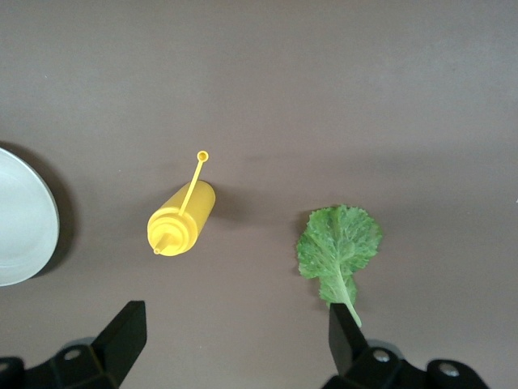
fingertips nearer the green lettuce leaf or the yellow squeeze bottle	The yellow squeeze bottle
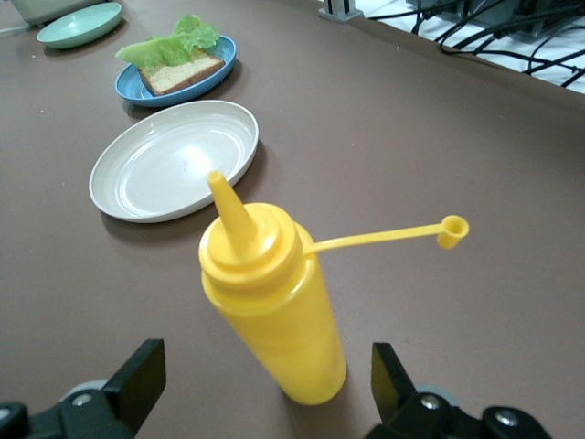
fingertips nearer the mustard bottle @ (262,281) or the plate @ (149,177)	The mustard bottle
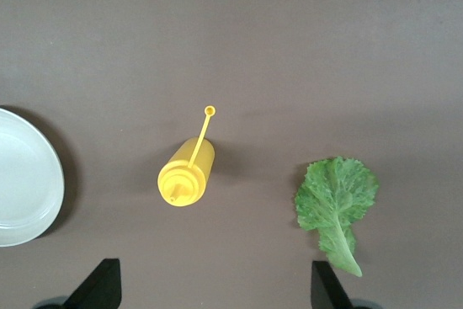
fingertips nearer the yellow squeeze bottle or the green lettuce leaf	The yellow squeeze bottle
